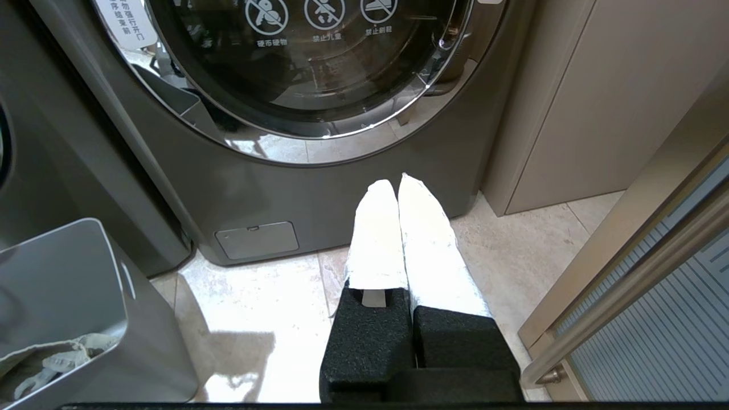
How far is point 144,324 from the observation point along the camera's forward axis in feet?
1.847

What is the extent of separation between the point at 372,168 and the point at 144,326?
462 mm

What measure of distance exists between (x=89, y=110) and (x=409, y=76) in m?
0.503

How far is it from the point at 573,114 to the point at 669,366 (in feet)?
1.562

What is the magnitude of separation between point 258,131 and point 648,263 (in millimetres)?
530

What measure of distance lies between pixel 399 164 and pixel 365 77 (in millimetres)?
208

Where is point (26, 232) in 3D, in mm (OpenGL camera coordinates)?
(-601, -51, -655)

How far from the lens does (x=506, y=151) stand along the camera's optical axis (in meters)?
0.841

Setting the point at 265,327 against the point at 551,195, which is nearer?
the point at 265,327

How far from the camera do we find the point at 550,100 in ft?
2.289

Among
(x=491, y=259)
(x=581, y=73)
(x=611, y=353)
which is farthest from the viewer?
(x=491, y=259)

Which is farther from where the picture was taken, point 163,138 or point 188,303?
point 188,303

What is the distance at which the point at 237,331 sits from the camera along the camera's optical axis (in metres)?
0.786

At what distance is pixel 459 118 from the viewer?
69.6 centimetres

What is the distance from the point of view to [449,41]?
0.573 m

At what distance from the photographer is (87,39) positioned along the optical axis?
45.6 centimetres

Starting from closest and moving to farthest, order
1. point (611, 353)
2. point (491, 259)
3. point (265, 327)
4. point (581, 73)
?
point (611, 353) → point (581, 73) → point (265, 327) → point (491, 259)

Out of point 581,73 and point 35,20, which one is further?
point 581,73

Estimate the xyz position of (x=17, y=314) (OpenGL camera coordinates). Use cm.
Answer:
(-59.9, -19.2, -63.8)

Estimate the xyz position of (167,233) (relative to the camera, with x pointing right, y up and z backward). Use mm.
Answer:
(-428, -65, -800)

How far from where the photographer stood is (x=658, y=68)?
0.695m

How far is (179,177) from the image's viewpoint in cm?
64.6

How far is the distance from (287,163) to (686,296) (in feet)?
1.891
